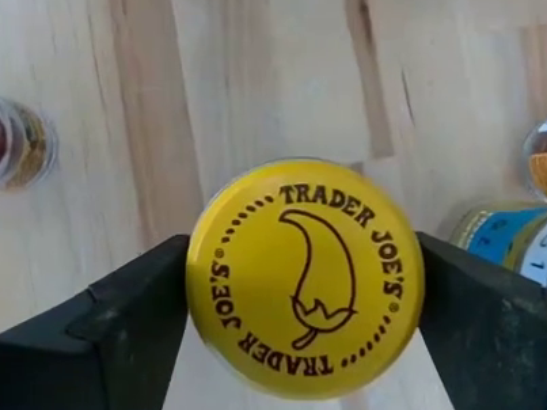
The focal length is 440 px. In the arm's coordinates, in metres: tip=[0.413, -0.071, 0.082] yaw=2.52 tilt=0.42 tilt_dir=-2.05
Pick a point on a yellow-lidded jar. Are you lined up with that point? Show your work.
Yellow-lidded jar: pixel (306, 277)
Going straight down, the gripper lands at: (293, 252)
Gap right in the image ≈ 0.002 m
Gap up in the image ≈ -0.002 m
Image right, in the arm's axes = (cos(yaw), sin(yaw)) = (cos(2.52), sin(2.52)) = (-0.813, 0.582)
Image up, in the arm's axes = (-sin(yaw), cos(yaw)) = (-0.582, -0.813)
Move = gap right · image right + gap up · image up = 0.002 · (-0.813, 0.582) + (-0.002) · (-0.582, -0.813) = (0.000, 0.003) m
Target = tip + move = (0.413, -0.071) + (0.000, 0.003) = (0.413, -0.068) m
Length of the move = √(0.000² + 0.003²) = 0.003 m
Lined up (within 0.02 m)? 0.003 < 0.02, so yes
